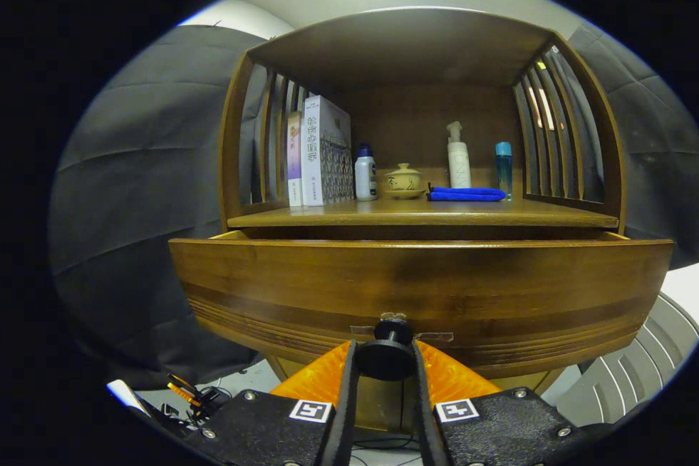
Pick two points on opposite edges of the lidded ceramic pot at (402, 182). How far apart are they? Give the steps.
True size: about 7.1 cm
Opposite edges: (386, 181), (421, 181)
Size in pixels = 421 - 386 = 35 px
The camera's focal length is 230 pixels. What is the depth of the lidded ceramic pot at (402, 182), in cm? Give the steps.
Distance from the camera = focal length * true size / size in pixels = 230 * 7.1 / 35 = 46.7 cm
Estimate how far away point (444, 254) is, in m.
0.144
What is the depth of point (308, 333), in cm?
18.1
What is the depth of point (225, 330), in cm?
20.8
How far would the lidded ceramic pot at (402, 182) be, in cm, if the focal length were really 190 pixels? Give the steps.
Distance from the camera = focal length * true size / size in pixels = 190 * 7.1 / 35 = 38.5 cm
